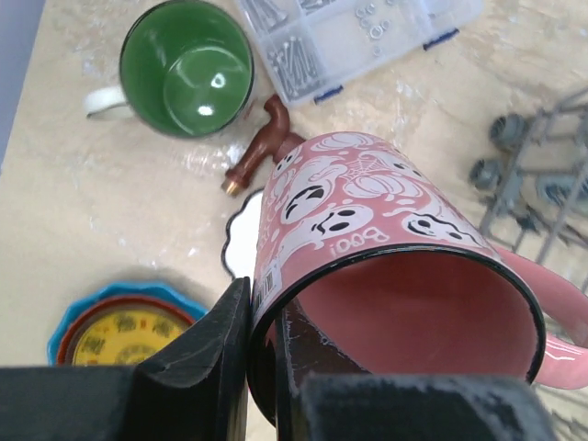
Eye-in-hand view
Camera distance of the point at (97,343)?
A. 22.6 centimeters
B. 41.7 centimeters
B
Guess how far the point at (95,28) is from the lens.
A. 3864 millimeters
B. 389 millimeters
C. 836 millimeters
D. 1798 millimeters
B
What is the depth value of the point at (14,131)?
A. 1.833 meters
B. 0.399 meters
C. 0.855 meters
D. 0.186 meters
B
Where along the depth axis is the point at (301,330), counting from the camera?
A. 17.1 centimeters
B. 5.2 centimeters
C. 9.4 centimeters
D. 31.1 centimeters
C
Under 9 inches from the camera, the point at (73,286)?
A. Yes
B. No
B
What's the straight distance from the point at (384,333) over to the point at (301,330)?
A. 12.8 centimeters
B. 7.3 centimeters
B
